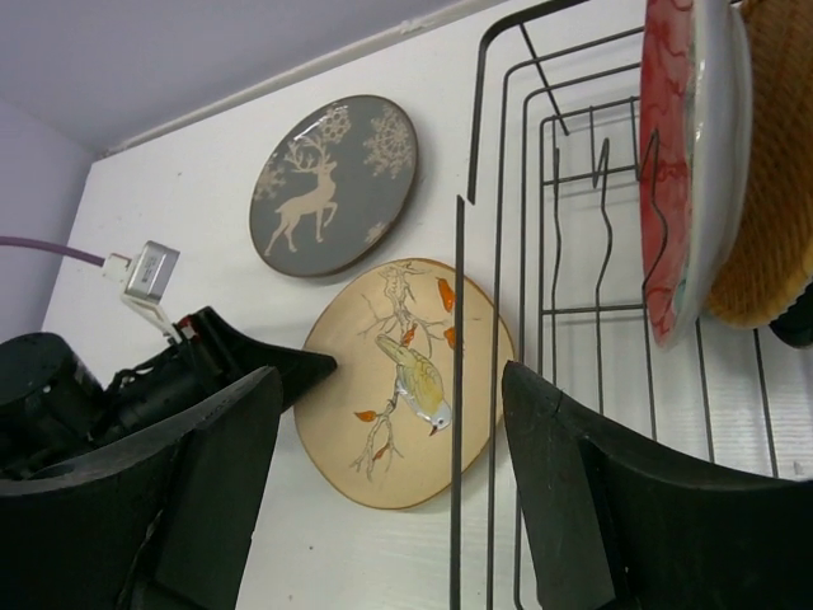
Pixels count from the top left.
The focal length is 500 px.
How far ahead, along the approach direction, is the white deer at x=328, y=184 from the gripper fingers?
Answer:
36.6cm
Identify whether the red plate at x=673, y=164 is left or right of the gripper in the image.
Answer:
right
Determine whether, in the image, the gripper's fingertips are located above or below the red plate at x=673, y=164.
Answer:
below
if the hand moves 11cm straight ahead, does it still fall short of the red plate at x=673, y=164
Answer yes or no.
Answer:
yes
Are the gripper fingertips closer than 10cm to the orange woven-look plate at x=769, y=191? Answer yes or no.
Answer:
no
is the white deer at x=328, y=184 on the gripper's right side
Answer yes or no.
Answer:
no
